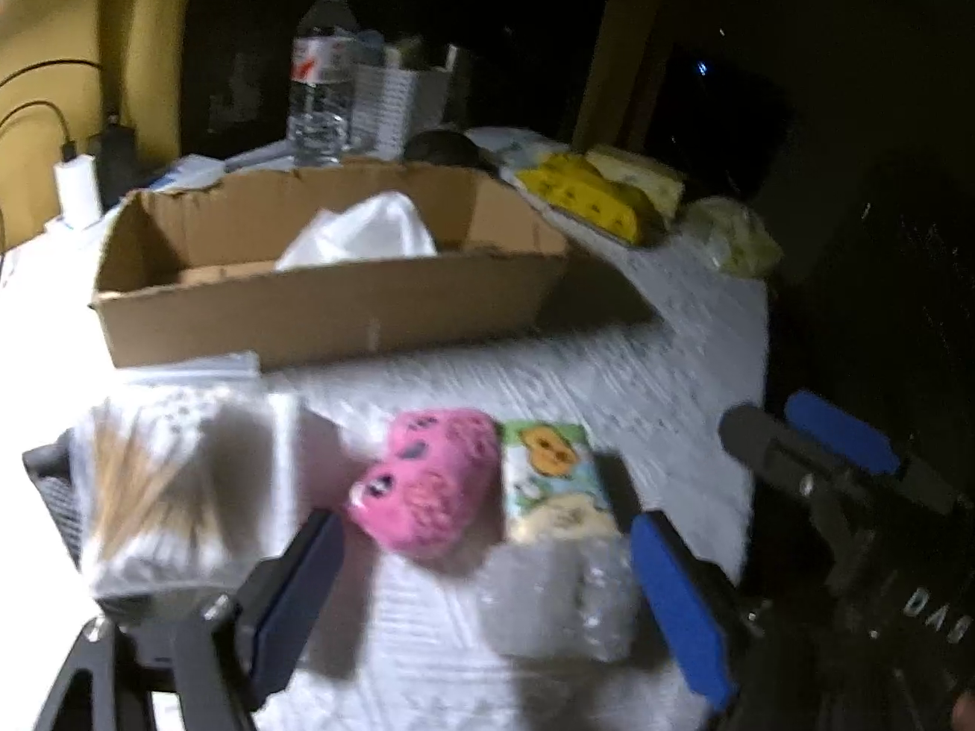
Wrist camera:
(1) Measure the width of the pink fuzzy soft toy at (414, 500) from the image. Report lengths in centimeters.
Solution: 4.3 cm, roughly.
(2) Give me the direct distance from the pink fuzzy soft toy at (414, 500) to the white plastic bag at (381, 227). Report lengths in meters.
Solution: 0.167 m
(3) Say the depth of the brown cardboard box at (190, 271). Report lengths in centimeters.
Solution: The depth is 26.1 cm.
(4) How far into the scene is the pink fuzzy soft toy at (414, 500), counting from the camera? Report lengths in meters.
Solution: I'd say 0.165 m.
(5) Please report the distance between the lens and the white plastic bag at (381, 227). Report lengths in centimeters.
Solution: I'd say 25.2 cm.
